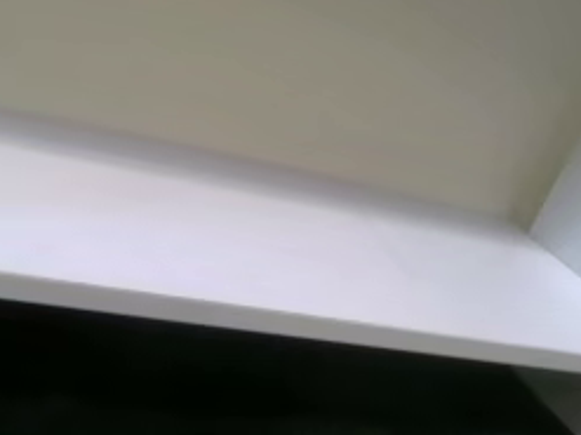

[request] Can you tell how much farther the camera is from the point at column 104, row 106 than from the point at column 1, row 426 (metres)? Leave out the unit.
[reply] 0.14
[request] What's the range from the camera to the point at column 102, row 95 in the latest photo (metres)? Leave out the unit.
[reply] 0.49
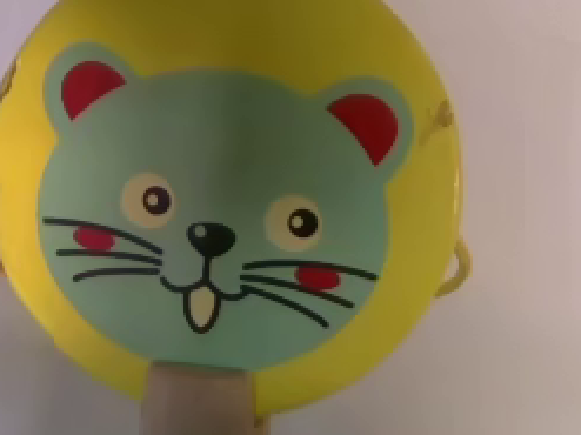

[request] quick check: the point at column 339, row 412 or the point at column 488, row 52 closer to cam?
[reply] point at column 339, row 412
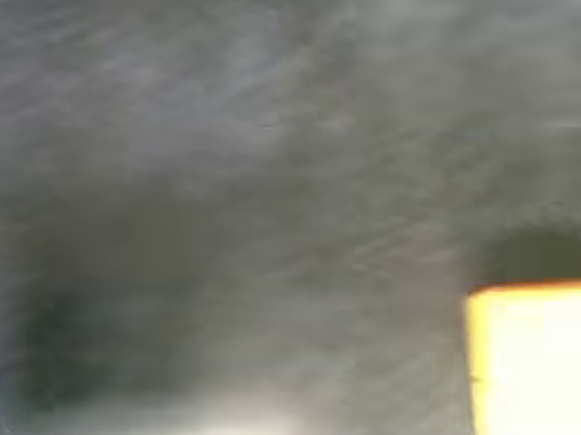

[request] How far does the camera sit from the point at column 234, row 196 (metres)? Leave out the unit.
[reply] 0.23
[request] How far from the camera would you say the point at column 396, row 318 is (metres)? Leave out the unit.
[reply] 0.24
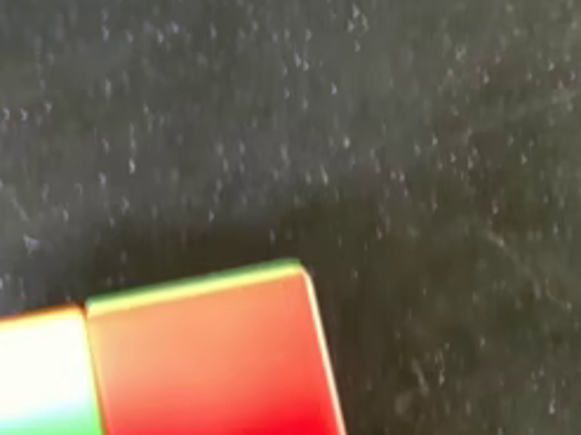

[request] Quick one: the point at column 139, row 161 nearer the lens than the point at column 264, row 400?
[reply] Nope
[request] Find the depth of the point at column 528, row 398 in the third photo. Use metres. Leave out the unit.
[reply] 0.22
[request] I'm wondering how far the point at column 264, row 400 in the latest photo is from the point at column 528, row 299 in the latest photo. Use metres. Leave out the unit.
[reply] 0.07
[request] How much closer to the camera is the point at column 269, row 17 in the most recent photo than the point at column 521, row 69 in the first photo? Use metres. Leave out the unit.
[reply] 0.43
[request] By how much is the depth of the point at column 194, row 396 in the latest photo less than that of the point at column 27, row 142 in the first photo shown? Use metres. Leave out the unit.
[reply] 0.35
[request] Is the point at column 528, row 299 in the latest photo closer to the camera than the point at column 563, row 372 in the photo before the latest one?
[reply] Yep
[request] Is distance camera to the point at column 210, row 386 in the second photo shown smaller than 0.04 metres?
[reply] Nope
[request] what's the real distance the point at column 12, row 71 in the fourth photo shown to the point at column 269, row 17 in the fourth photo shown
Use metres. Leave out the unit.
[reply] 0.05
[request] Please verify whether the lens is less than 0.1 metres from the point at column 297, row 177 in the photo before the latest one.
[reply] Nope
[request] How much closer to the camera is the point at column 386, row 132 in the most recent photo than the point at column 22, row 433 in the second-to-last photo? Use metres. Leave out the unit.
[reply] 0.05
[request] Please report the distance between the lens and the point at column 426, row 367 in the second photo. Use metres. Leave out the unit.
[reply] 0.14
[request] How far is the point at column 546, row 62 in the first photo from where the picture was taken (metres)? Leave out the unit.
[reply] 0.58
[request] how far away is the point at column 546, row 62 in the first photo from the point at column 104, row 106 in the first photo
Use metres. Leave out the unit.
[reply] 0.32
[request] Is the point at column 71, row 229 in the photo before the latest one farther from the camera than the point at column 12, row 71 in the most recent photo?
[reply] Yep
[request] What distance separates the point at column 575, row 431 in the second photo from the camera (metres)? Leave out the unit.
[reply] 0.14
